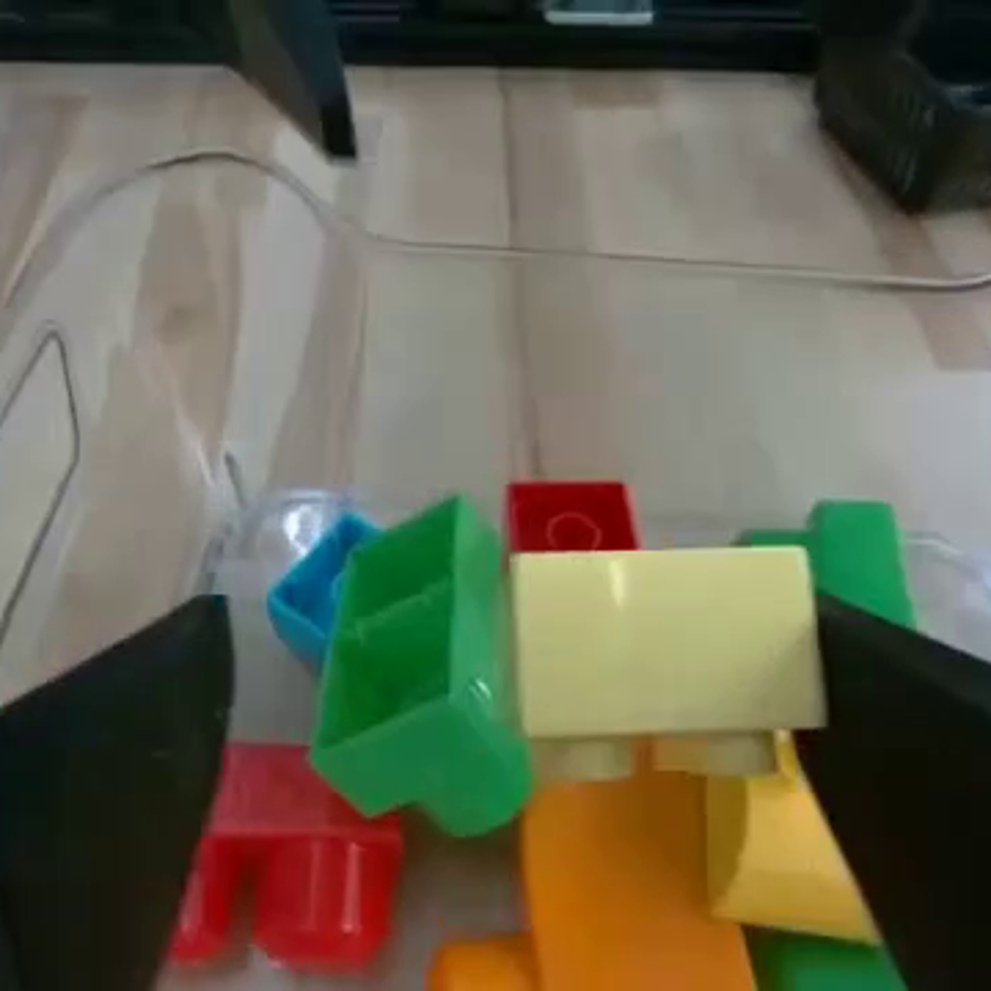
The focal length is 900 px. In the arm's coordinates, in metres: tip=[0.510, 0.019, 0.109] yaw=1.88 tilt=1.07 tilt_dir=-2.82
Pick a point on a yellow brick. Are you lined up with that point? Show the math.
Yellow brick: at (667, 634)
Going straight down, the gripper lands at: (523, 644)
Error right in the image ~ 0.014 m
Error up in the image ~ -0.008 m
Image right, in the arm's axes = (cos(yaw), sin(yaw)) = (cos(1.88), sin(1.88)) = (-0.304, 0.953)
Image up, in the arm's axes = (-sin(yaw), cos(yaw)) = (-0.953, -0.304)
Move = error right * image right + error up * image up = 0.014 * (-0.304, 0.953) + (-0.008) * (-0.953, -0.304) = (0.003, 0.016) m
Goal = tip + move = (0.510, 0.019) + (0.003, 0.016) = (0.513, 0.035) m
Length of the move = sqrt(0.003**2 + 0.016**2) = 0.016 m
Lined up (within 0.02 m)? 0.016 < 0.02, so yes
